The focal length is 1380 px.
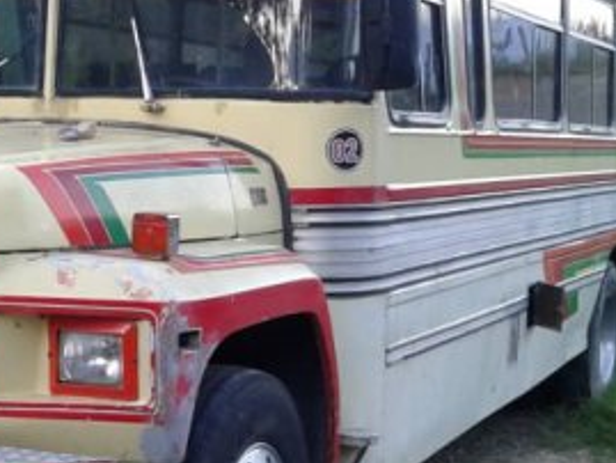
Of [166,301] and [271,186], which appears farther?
[271,186]

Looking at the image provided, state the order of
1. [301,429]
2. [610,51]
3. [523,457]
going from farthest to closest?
[610,51], [523,457], [301,429]

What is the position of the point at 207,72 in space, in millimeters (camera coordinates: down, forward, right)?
(-549, 4761, -348)

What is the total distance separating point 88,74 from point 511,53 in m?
2.69

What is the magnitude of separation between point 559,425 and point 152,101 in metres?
4.58

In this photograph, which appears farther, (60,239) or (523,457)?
(523,457)

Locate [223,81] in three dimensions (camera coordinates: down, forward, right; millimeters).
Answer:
(-515, 4743, -291)

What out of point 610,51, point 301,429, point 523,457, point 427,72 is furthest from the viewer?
point 610,51

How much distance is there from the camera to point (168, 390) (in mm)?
3451

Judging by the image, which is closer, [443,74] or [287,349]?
[287,349]

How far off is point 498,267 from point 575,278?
1.76 m

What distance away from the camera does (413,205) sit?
17.3ft

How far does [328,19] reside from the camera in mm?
4773

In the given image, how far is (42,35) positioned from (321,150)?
3.53 ft

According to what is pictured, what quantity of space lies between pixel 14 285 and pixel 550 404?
6025 mm

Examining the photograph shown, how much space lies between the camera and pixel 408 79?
4554 mm

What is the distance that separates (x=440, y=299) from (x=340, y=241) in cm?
105

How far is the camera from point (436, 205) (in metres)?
5.57

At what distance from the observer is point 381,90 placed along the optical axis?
4676 mm

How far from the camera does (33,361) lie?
3531 millimetres

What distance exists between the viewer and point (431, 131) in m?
5.47

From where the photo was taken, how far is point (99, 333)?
3450 millimetres

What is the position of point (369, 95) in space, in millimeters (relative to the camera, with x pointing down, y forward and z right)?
(-464, 4748, 209)
